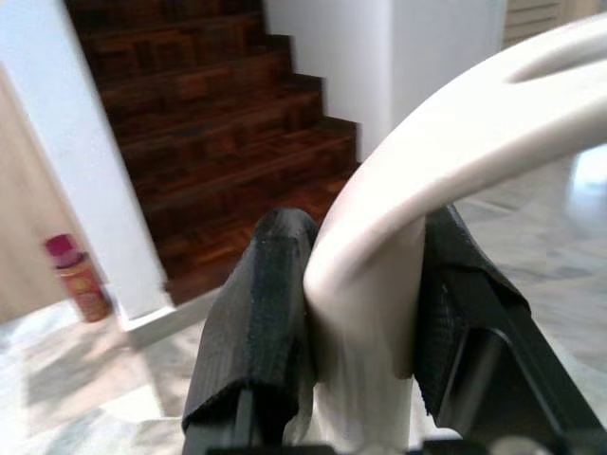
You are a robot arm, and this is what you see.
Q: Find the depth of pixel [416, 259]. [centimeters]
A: 6.1 centimeters
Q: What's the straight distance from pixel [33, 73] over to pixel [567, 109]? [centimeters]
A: 99.3 centimeters
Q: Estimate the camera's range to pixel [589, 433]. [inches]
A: 2.7 inches
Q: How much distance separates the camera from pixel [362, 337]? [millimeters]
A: 64 millimeters
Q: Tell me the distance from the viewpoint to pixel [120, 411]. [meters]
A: 0.936 meters
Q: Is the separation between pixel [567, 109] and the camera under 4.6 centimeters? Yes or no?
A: No
